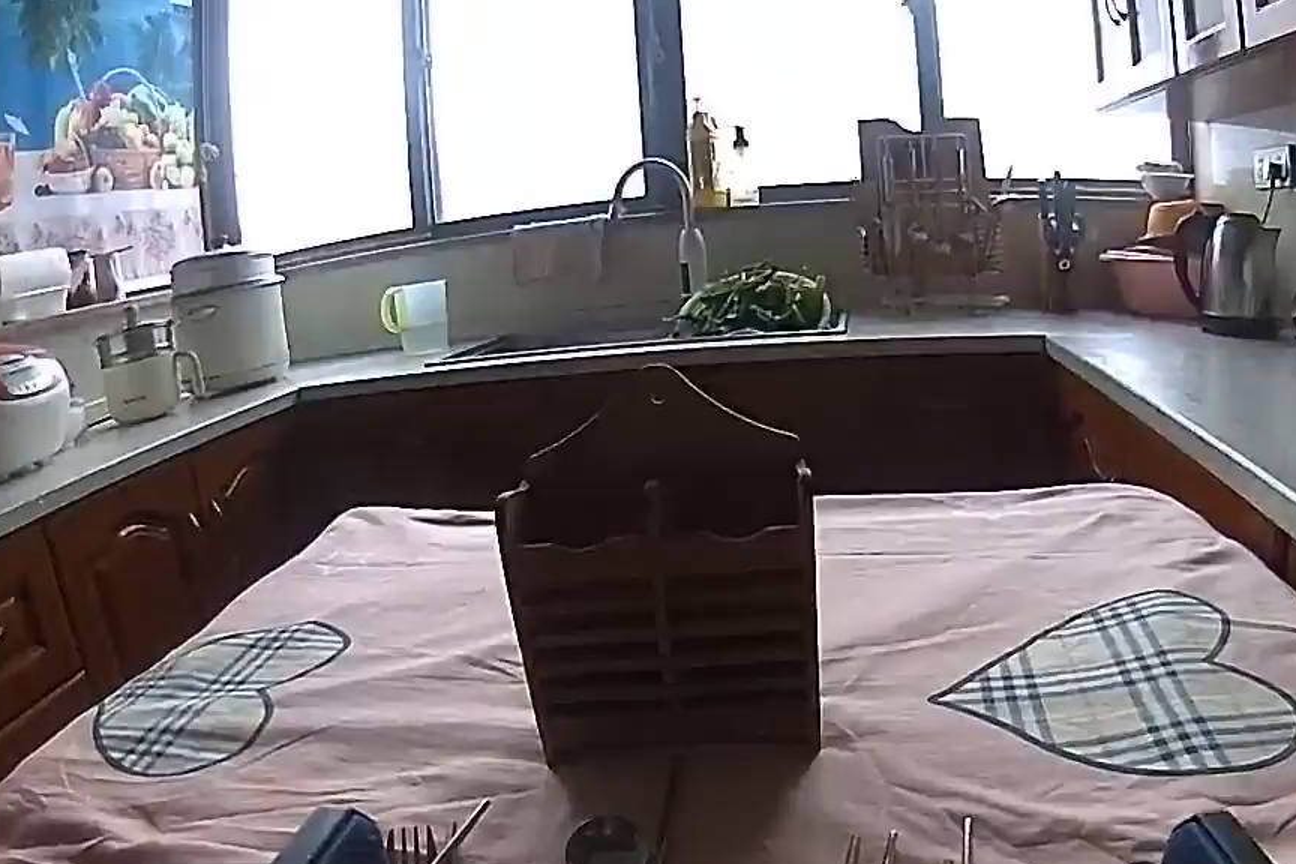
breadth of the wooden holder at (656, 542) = 5.7 inches
